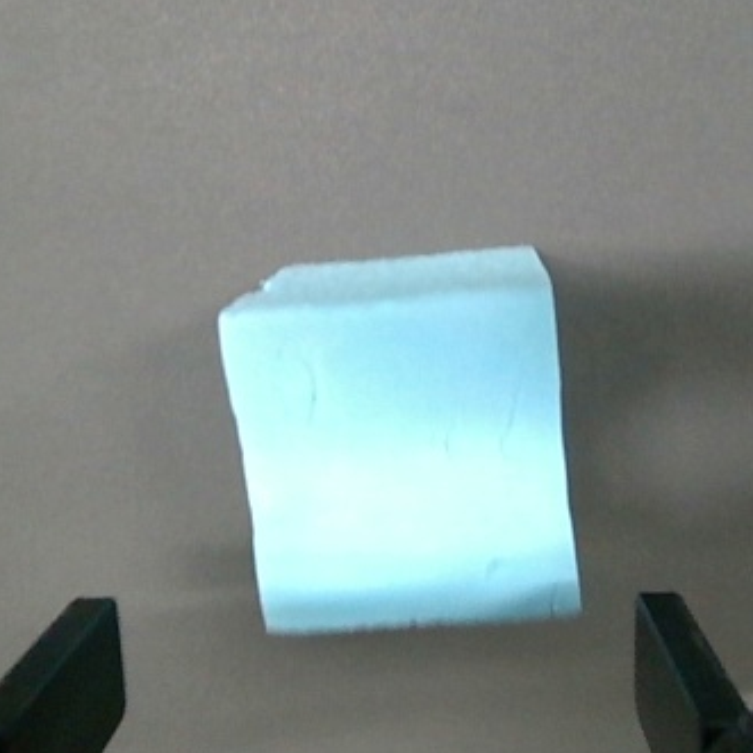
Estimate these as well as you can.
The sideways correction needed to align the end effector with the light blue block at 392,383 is 0.003 m to the right.
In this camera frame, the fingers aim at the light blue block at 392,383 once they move up.
